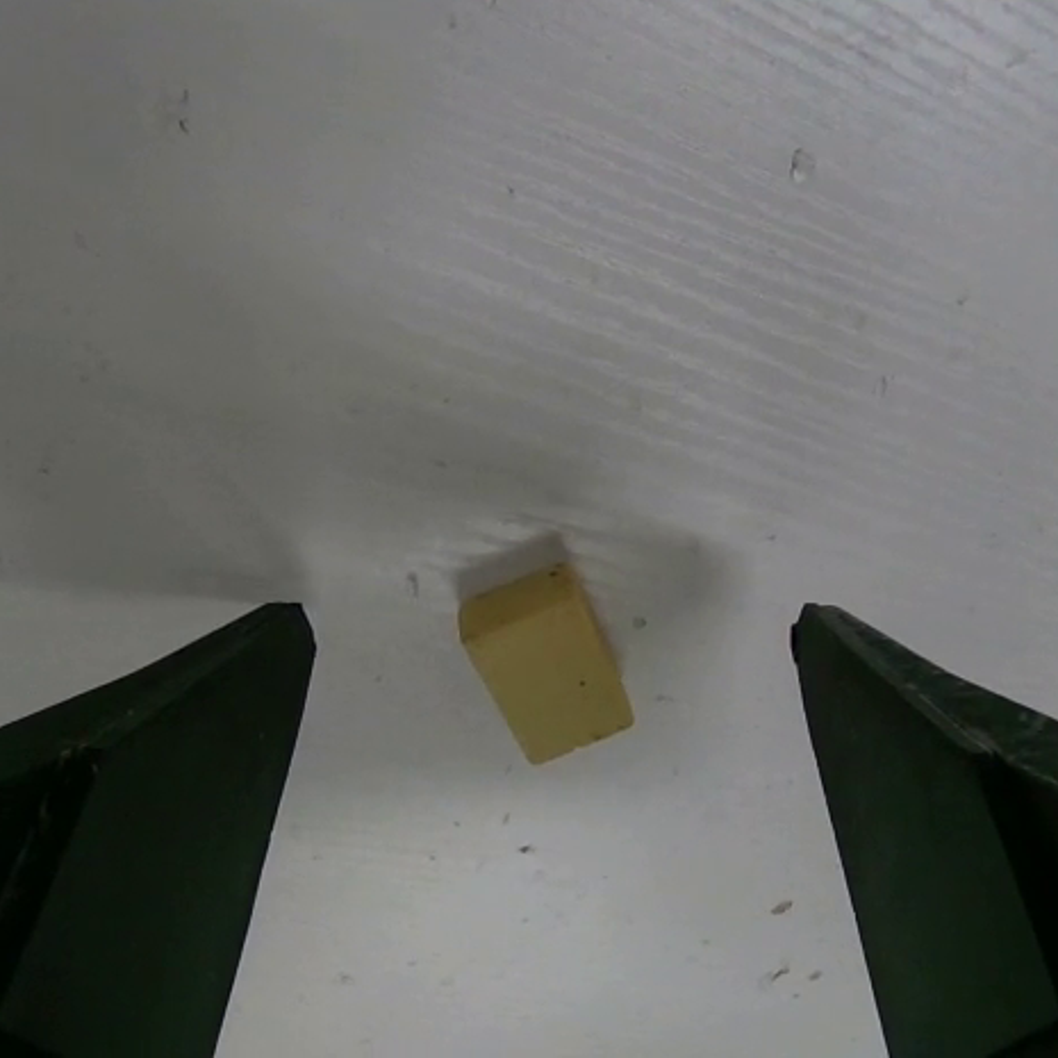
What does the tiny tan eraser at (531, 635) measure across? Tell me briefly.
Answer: I'd estimate 0.022 m.
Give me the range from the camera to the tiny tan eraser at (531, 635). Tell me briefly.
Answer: Roughly 0.153 m from the viewpoint.
